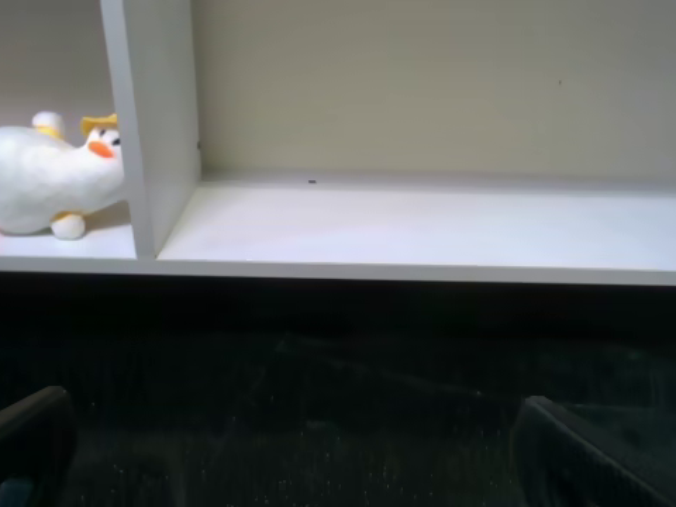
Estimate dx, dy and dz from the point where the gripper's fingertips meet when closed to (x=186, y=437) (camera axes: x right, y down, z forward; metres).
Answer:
(-0.088, 0.087, 0.188)

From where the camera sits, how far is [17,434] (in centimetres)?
7.3

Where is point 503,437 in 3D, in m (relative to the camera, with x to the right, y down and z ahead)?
(0.107, 0.120, 0.309)

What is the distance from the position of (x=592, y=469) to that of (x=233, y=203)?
34.4cm

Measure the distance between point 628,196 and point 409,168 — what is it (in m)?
0.202

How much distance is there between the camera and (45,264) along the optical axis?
0.288 m

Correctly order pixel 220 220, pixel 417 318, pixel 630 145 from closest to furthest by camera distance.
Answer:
pixel 220 220 < pixel 417 318 < pixel 630 145

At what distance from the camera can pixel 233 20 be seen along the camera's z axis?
1.303ft

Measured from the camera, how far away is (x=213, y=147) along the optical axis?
1.462 feet

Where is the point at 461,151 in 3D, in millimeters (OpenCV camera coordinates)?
(120, -101, 468)

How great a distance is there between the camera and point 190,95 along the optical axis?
38.9cm

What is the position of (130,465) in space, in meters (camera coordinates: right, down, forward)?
(-0.125, 0.128, 0.265)

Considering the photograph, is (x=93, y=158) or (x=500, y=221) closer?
(x=93, y=158)

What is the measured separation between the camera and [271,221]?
14.14 inches

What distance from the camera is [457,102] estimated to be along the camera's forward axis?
44.5 centimetres

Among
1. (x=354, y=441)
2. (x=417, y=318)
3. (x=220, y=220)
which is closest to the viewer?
(x=354, y=441)

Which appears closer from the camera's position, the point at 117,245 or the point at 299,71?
the point at 117,245

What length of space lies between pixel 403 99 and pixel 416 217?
130 millimetres

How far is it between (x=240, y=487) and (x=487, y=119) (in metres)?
0.383

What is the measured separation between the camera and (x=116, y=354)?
0.347 meters

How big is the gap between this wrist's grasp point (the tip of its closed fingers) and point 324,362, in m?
0.263

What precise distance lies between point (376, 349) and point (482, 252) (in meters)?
0.112

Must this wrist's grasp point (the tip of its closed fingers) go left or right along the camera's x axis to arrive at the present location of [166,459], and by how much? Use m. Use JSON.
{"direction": "left", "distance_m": 0.095}

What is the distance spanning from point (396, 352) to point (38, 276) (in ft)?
1.165

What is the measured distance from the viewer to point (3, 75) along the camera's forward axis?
39.4 cm

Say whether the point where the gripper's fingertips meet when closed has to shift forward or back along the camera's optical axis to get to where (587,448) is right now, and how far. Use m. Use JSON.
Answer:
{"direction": "back", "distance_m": 0.019}

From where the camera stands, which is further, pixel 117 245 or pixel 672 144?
pixel 672 144
